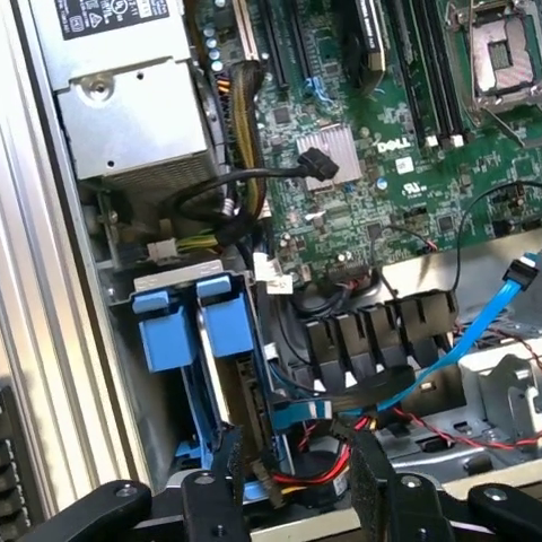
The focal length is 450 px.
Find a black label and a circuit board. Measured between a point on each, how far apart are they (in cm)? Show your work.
Black label: at (84, 17), depth ≈ 20.4 cm
Circuit board: at (414, 185), depth ≈ 36.1 cm
Gap across the image ≈ 21.3 cm
Depth gap = 36.1 - 20.4 = 15.7 cm
Straight-line distance = √(gap across the image² + depth gap²) = √(21.3² + 15.7²) = 26.5 cm
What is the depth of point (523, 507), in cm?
9.4
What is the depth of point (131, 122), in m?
0.208
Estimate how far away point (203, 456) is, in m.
0.243
